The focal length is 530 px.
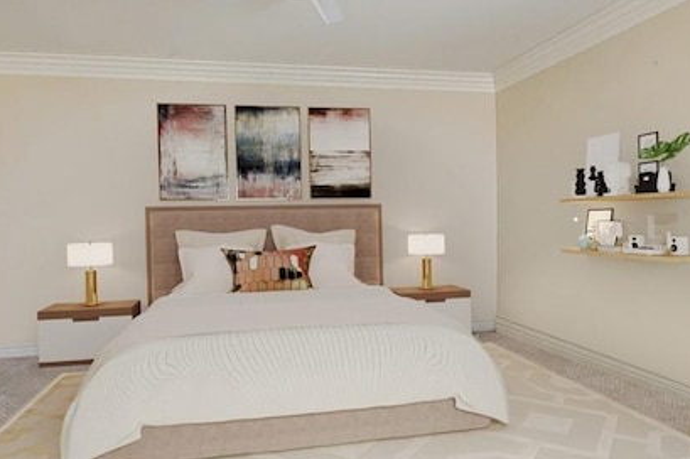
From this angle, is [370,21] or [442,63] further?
[442,63]

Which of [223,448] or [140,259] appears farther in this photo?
[140,259]

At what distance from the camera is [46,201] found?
4650mm

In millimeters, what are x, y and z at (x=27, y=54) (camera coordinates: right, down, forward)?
(-2650, -1466, 4507)

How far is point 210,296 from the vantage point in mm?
3778

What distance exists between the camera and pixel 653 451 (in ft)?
8.28

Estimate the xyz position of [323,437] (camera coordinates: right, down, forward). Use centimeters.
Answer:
(-11, 103, 270)

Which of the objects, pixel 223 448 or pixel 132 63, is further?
pixel 132 63

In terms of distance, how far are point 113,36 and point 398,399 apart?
3.39 metres

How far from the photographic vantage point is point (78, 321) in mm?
4278

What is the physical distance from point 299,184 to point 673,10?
3.20 metres

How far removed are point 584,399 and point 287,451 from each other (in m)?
1.84

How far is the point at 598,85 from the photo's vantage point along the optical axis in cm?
383

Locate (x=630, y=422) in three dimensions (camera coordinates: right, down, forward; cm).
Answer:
(154, 104, 287)

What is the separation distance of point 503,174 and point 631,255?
208 centimetres

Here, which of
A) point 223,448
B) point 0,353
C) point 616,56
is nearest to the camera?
point 223,448

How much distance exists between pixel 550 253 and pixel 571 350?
0.80 metres

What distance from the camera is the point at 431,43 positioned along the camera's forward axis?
14.2 ft

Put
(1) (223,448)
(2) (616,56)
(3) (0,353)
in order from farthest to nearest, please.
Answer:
(3) (0,353) > (2) (616,56) > (1) (223,448)

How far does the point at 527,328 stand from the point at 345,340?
2.73m

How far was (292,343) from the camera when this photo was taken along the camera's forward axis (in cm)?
268

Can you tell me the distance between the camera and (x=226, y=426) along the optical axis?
2598mm

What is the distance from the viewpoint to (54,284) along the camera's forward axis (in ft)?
15.4
